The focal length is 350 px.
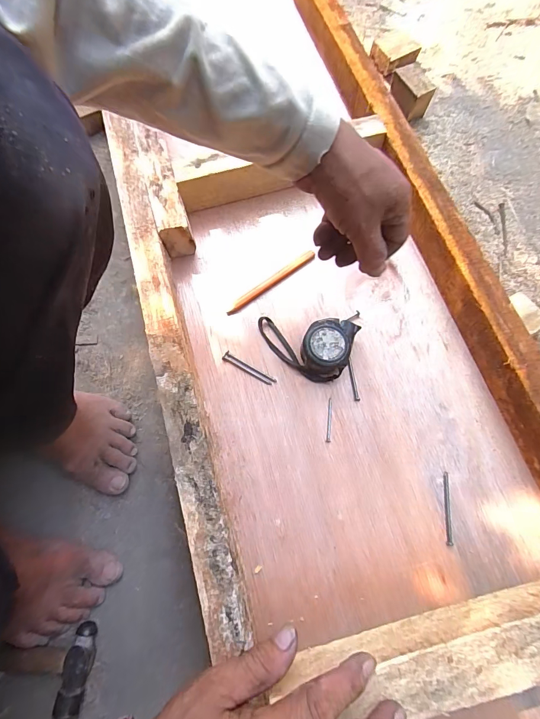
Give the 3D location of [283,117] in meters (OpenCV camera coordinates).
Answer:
(0.009, -0.167, 0.242)

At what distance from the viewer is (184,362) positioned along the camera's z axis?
389 mm

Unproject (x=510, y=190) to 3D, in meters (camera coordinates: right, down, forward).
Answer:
(0.398, -0.281, 0.583)

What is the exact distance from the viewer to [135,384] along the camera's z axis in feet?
1.632

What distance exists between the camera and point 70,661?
1.228ft

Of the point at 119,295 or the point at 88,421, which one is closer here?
the point at 88,421

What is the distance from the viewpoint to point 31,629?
382 millimetres

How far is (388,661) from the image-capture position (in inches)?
9.63

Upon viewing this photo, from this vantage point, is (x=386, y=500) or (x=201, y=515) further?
(x=386, y=500)

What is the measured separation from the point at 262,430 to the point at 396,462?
0.516 ft

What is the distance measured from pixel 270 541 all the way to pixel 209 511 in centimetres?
8.7

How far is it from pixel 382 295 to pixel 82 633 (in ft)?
1.746

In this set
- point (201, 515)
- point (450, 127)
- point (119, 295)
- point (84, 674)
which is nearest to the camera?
point (201, 515)

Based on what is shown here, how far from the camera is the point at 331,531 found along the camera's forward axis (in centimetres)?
38.3

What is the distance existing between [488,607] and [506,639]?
1.21 inches

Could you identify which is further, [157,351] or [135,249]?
[135,249]

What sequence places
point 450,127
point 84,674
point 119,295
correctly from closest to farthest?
point 84,674, point 119,295, point 450,127

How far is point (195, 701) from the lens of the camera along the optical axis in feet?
0.729

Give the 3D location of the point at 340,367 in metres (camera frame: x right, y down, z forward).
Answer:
(0.084, 0.009, 0.416)

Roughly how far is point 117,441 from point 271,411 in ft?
0.657

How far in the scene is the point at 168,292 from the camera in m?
0.420

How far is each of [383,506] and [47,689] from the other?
1.439 feet

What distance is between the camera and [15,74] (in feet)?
0.492
